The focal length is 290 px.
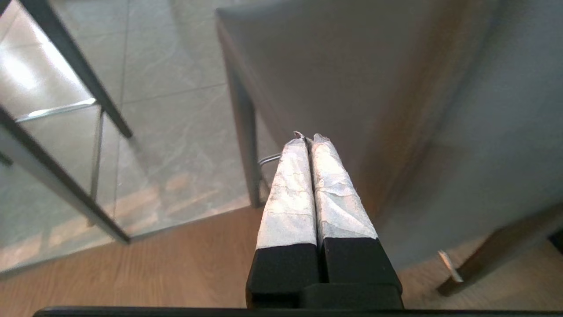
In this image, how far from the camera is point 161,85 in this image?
1.24m

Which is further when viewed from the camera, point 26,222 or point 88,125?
point 88,125

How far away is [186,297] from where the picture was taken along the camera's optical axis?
28.29 inches

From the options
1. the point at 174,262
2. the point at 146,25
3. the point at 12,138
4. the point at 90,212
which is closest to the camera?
the point at 12,138

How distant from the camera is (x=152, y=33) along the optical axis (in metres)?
1.52

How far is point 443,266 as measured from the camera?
0.81m

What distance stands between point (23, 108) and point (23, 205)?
1.668 ft

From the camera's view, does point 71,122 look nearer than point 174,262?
No

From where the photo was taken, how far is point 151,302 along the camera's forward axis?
0.72 m

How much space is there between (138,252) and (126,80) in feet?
2.74

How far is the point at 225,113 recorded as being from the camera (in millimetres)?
1138

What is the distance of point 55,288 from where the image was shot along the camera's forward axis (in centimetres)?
72.0

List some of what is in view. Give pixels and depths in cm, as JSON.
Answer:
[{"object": "tile", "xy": [177, 123], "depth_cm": 109.8}]

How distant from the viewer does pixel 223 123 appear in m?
1.10

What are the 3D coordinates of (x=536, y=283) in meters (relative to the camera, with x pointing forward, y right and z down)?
(0.777, 0.701, 0.335)

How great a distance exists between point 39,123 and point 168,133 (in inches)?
20.55

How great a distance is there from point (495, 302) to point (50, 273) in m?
1.19

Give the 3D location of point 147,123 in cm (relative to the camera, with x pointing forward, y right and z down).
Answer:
(109.6, -52.7, -15.0)
